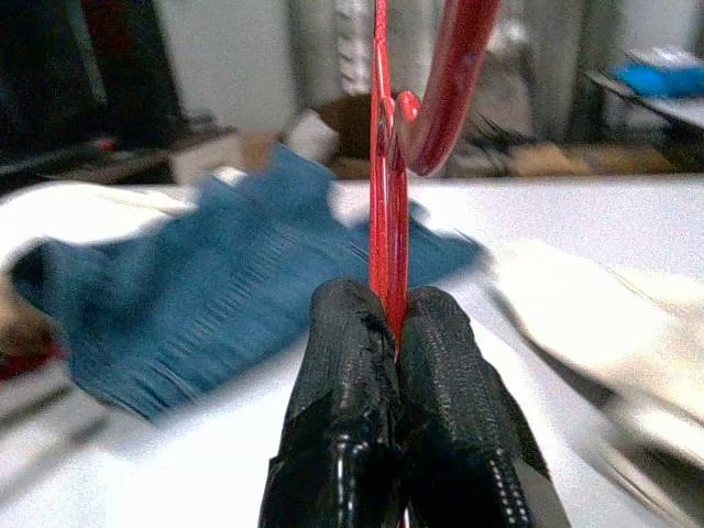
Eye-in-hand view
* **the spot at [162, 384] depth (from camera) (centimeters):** 29.0
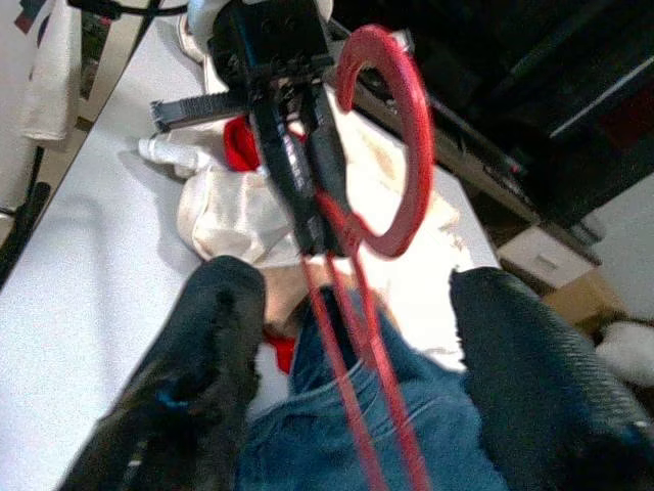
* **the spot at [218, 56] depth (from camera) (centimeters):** 19.3
